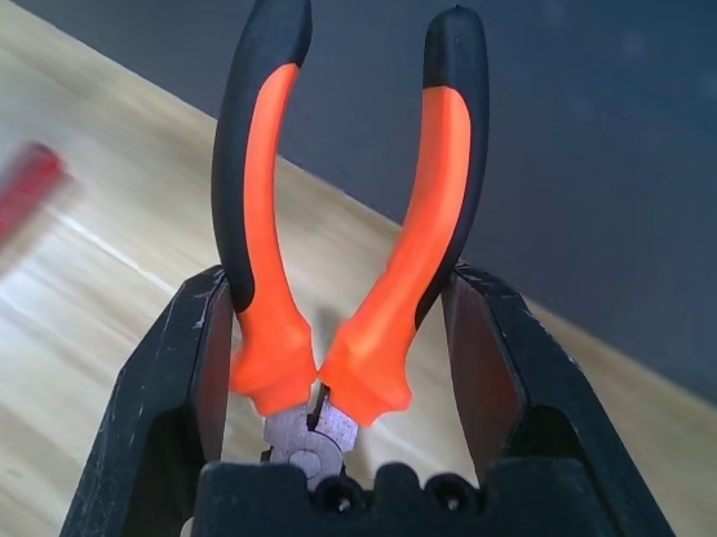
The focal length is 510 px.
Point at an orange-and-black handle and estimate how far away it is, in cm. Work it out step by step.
Position in the image: (362, 371)
Edge pixels: (357, 422), (481, 26)
Size in pixels = √((481 - 357)² + (422 - 26)²) = 415 px
Real size ≈ 9.0 cm
Distance from the camera = focal length × real size / size in pixels = 510 × 9.0 / 415 = 11.1 cm
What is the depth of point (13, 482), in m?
0.200
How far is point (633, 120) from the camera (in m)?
0.163
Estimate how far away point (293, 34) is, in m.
0.100
